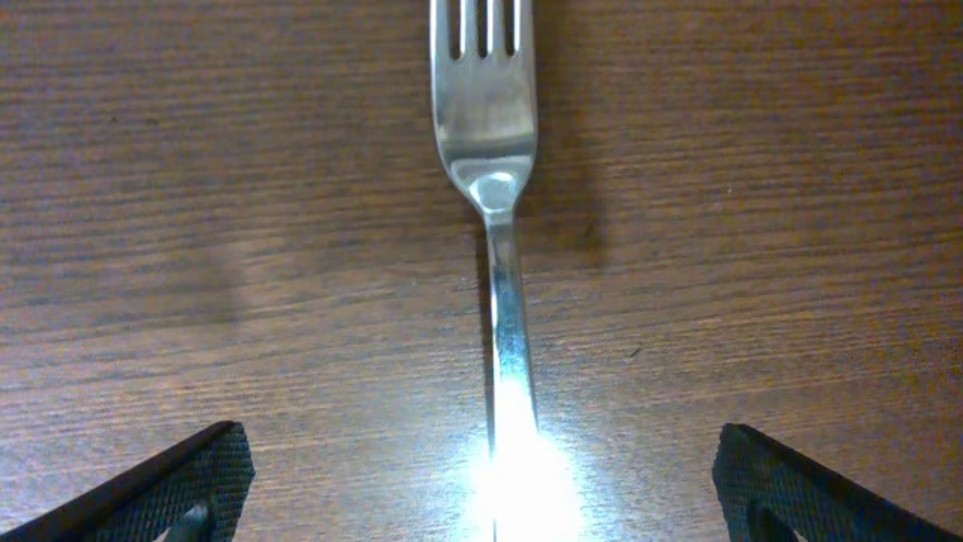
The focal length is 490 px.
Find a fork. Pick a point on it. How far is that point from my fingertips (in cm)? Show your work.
Where the fingertips would meet: at (476, 448), depth ≈ 9.5 cm
Fork: at (483, 82), depth ≈ 11.6 cm
Ahead = object depth - fingertip depth = 11.6 - 9.5 = 2.1 cm
Right of the fingertips ≈ 0.2 cm
Down from the fingertips ≈ -8.0 cm
Total distance = √(ahead² + right² + down²) = √(2.1² + 0.2² + (-8.0)²) = 8.3 cm
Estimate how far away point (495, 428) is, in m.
0.133
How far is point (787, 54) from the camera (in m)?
0.133
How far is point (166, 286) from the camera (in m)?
0.118
